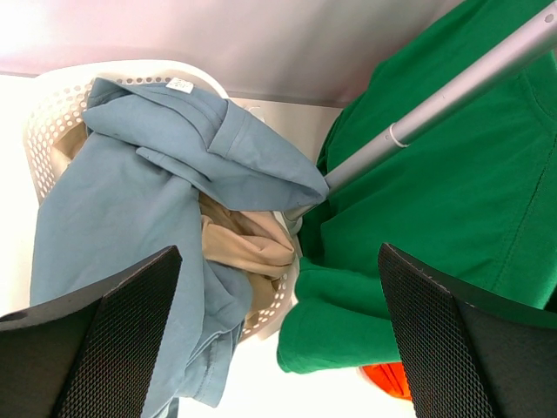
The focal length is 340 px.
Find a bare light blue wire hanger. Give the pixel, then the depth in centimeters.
Can't see any bare light blue wire hanger.
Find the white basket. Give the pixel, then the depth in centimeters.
52,113, 38.8 centimetres
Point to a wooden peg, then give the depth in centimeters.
Not in the image.
